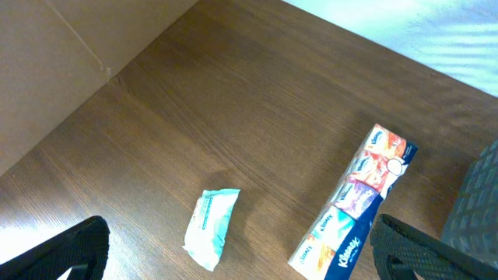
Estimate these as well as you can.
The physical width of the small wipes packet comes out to 6.1 cm.
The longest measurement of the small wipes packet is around 11.3 cm.
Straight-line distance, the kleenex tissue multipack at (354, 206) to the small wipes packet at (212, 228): 21.4 cm.
